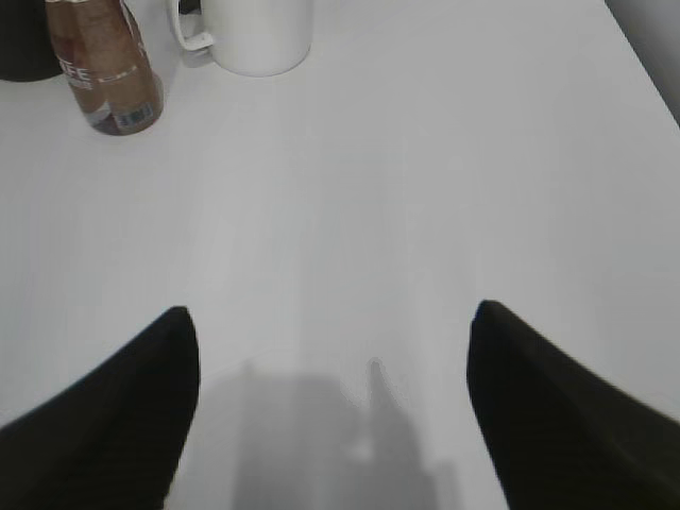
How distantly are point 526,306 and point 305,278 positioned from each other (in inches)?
5.35

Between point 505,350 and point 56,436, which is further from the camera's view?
point 505,350

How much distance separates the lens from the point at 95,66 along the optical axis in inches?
13.29

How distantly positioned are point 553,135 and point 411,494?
0.932ft

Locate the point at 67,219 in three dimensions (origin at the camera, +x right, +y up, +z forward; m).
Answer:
(-0.179, 0.011, 0.343)

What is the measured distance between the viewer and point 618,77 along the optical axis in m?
0.449

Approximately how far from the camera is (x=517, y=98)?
42.9cm

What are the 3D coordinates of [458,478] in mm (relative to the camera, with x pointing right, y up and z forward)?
(57, -121, 260)

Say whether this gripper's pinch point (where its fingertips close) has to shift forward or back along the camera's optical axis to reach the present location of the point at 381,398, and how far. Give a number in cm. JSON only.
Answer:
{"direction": "forward", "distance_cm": 16.1}

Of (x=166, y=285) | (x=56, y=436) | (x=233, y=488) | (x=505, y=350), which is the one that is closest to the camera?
(x=56, y=436)

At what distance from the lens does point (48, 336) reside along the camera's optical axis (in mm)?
295

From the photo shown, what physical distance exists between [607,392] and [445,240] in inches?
10.36

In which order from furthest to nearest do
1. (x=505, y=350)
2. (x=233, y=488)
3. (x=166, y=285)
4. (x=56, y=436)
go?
(x=166, y=285)
(x=233, y=488)
(x=505, y=350)
(x=56, y=436)

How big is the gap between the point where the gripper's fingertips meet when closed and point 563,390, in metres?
0.053

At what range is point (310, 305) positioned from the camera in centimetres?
31.2

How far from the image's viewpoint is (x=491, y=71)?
17.65 inches

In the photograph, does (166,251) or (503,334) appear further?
(166,251)

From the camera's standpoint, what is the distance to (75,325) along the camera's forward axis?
0.983 feet

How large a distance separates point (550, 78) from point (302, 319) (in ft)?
1.002

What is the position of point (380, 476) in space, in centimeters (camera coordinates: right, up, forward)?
(1.9, -11.9, 26.0)

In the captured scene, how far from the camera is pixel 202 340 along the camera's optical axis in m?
0.297

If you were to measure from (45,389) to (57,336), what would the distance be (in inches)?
1.20

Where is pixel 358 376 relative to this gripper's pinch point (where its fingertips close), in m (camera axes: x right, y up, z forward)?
(0.010, -0.052, 0.167)

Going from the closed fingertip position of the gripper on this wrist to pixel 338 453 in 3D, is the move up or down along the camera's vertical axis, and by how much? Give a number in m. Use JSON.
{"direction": "down", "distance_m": 0.085}

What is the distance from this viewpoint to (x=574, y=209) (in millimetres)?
364

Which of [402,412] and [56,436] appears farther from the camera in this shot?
[402,412]

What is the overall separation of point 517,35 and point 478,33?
36 mm
